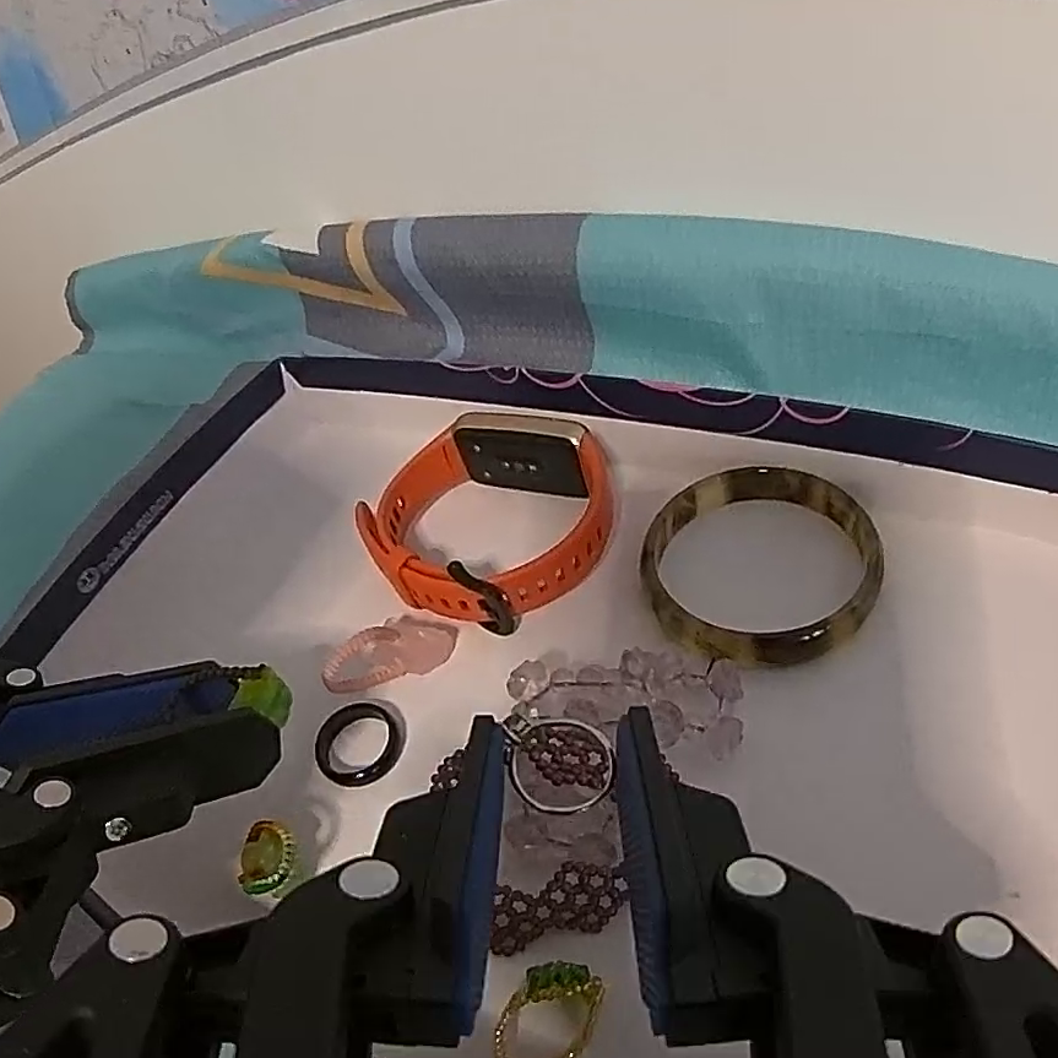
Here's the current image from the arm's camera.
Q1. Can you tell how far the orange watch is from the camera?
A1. 21.9 cm.

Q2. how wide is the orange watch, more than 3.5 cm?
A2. Yes.

